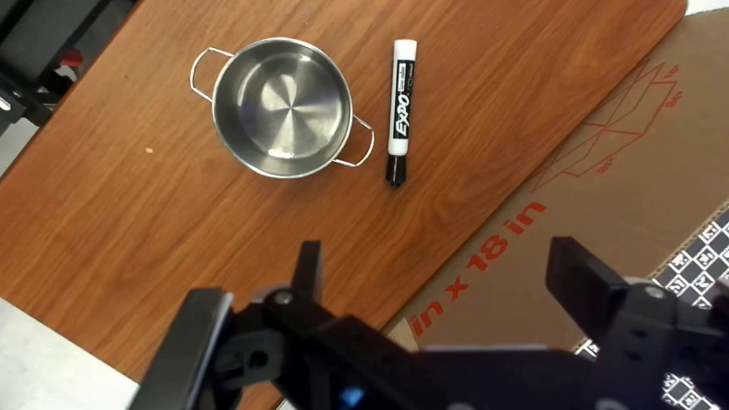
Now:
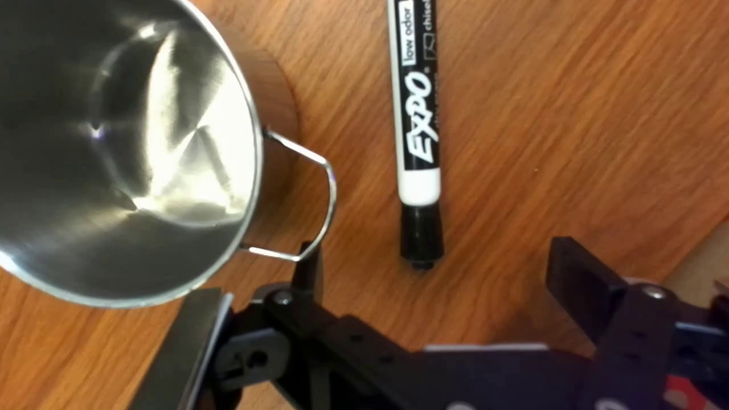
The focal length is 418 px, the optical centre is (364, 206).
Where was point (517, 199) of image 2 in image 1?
[441, 158]
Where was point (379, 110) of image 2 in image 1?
[382, 109]
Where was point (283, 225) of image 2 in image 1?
hidden
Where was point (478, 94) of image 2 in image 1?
[428, 107]
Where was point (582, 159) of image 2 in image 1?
[470, 143]
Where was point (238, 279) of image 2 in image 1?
[299, 186]
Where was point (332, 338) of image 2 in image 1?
on the gripper
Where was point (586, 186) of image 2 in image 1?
[471, 155]
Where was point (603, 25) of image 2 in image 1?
[483, 84]
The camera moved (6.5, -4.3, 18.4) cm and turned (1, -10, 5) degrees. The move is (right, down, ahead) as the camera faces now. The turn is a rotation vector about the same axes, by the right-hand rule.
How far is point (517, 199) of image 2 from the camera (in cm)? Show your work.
In image 1: (441, 158)
Lens distortion: small
With the camera's turn undone = (441, 158) rotated by (-1, 10, -5) degrees = (515, 153)
Disparity in y = 153 - 199 = -46 px
Pixels from centre = 153 - 206 = -53 px
Depth = (focal length × move down - pixels from centre × move ahead) / disparity = (418 × (-4.3) - (-53) × 18.4) / (-46) = (-1797.4 - (-975.2)) / (-46) = -822.2 / (-46) = 17.9 cm
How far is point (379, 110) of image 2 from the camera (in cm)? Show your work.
In image 1: (382, 109)
Lens distortion: small
With the camera's turn undone = (382, 109) rotated by (-1, 10, -5) degrees = (448, 110)
Disparity in x = 448 - 379 = 69 px
Pixels from centre = 448 - 364 = 84 px
Depth = (focal length × move right - pixels from centre × move ahead) / disparity = (418 × 6.5 - 84 × 18.4) / 69 = (2717 - 1545.6) / 69 = 1171.4 / 69 = 17.0 cm
